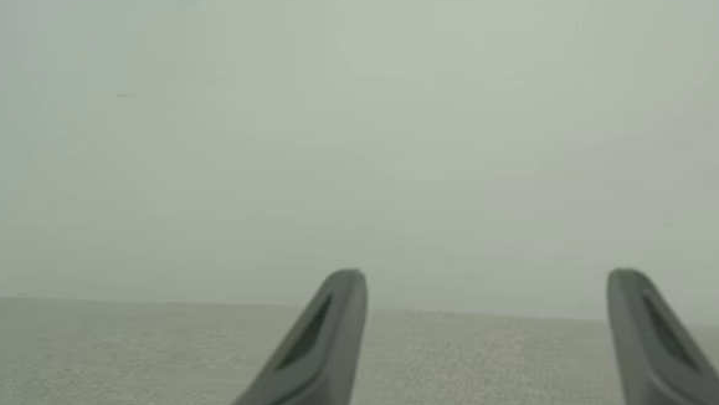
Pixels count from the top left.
[request] distance camera point (127, 395)
[A] 73.6 centimeters
[B] 41.1 centimeters
[C] 131.8 centimeters
[D] 236.1 centimeters
[reply] B
[request] depth from camera for point (710, 400)
[A] 3.3 centimeters
[B] 6.9 centimeters
[reply] B
[request] I want to know how far point (486, 260) is from point (257, 108).
[A] 44.6 centimeters
[B] 12.6 centimeters
[C] 29.2 centimeters
[D] 19.2 centimeters
[reply] C
[request] Are the camera and point (257, 108) separated by more than 93 centimeters?
[A] No
[B] Yes
[reply] A
[request] From the camera, how far is point (9, 317)?
[A] 59.2 centimeters
[B] 96.5 centimeters
[C] 36.3 centimeters
[D] 157.3 centimeters
[reply] A
